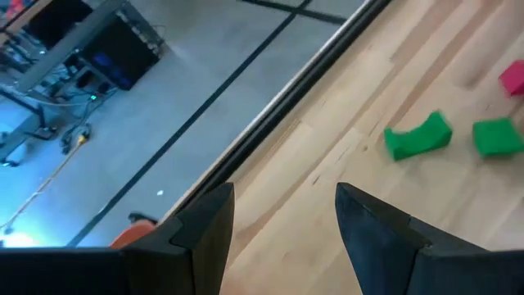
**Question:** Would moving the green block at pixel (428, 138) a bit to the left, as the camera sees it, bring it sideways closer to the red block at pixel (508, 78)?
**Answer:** no

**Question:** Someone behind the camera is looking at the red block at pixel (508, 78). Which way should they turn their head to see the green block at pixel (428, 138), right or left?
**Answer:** left

